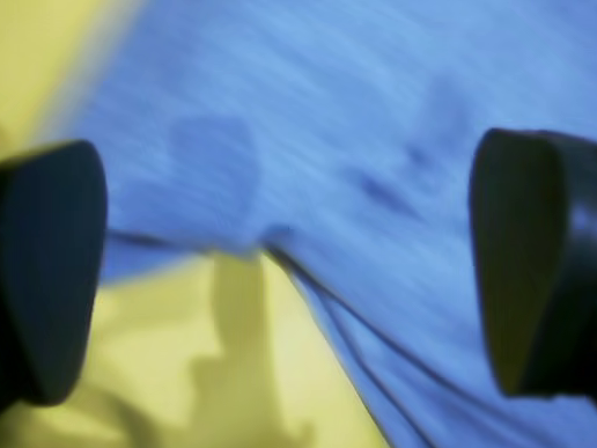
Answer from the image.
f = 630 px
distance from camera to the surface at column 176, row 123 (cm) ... 26.7
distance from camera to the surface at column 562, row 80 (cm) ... 30.2
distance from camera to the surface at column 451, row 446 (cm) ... 28.6
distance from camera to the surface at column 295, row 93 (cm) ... 27.6
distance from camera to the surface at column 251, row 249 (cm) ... 27.3
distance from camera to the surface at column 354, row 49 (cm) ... 28.2
